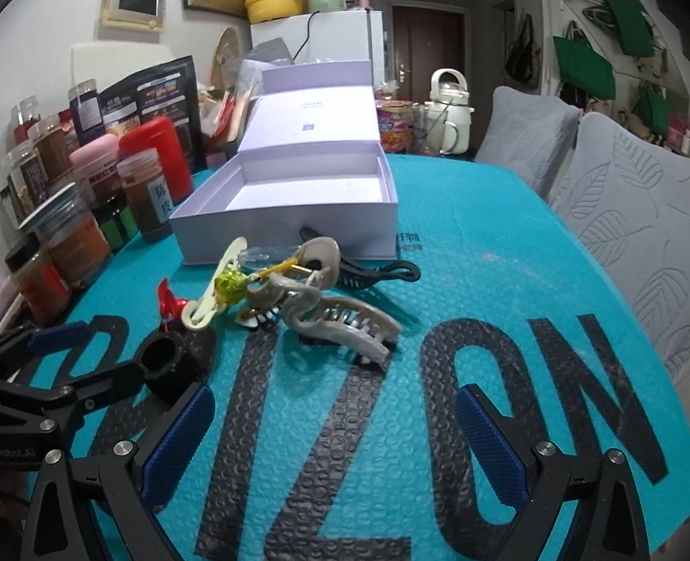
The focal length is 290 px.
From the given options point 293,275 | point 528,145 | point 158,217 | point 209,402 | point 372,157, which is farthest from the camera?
point 528,145

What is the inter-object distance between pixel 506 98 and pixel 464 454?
103.7 cm

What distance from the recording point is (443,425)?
0.487 ft

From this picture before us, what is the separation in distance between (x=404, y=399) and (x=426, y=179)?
1.162 feet

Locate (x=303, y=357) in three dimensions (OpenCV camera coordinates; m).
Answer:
(-0.028, 0.052, 0.191)

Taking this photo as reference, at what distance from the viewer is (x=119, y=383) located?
4.18 inches

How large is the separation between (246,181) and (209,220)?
0.22m

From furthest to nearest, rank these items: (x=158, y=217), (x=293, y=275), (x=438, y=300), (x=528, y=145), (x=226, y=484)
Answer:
(x=528, y=145), (x=158, y=217), (x=438, y=300), (x=293, y=275), (x=226, y=484)

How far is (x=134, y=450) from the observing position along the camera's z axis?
0.06 meters

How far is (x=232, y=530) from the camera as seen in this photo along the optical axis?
10.1 centimetres

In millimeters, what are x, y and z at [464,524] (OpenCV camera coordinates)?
(63, 123, 101)

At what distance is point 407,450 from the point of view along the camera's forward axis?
5.47 inches

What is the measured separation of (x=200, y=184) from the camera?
0.46m

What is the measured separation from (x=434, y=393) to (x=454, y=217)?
23.6 cm

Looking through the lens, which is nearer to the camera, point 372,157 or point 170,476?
point 170,476

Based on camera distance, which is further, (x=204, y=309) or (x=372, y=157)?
(x=372, y=157)

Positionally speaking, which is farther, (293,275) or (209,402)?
(293,275)

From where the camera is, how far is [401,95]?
10.565 feet

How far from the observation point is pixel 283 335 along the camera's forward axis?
8.09 inches

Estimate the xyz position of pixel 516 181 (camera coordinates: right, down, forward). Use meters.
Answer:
(0.288, -0.171, 0.411)

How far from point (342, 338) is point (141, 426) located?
15.3cm

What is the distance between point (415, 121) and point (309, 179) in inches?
9.74

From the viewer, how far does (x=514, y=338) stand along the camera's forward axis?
19.4 cm
